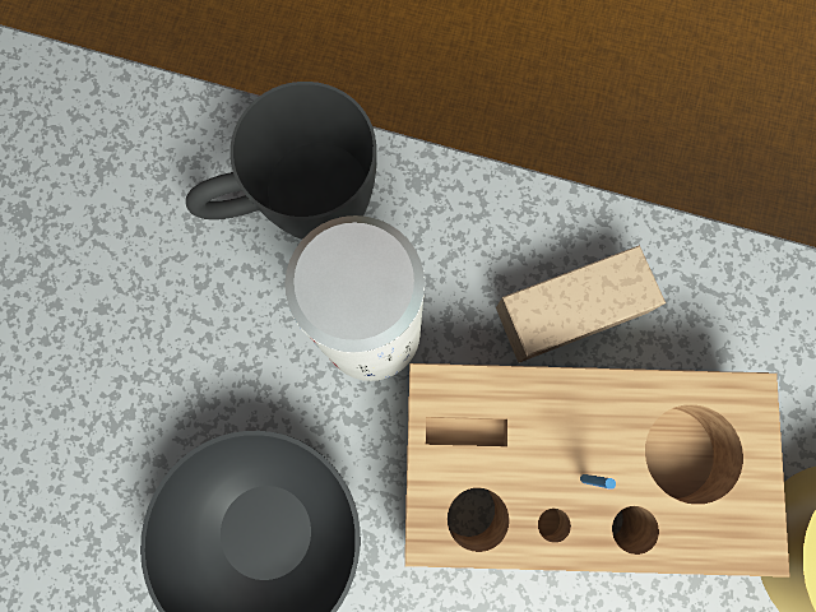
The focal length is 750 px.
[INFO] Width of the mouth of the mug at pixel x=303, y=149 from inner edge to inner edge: 7 centimeters
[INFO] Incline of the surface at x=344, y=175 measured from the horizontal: 0 deg
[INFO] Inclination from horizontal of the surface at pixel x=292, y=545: 0 deg
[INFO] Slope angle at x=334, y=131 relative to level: 82 deg
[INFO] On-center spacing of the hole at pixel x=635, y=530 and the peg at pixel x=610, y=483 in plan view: 3 centimeters
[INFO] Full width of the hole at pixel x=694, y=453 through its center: 4 centimeters
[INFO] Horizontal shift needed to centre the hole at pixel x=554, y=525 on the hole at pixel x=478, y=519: 3 centimeters
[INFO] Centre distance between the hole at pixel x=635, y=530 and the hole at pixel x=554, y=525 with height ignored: 4 centimeters
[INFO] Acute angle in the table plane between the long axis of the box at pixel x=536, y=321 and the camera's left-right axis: 21 deg
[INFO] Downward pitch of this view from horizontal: 79 deg
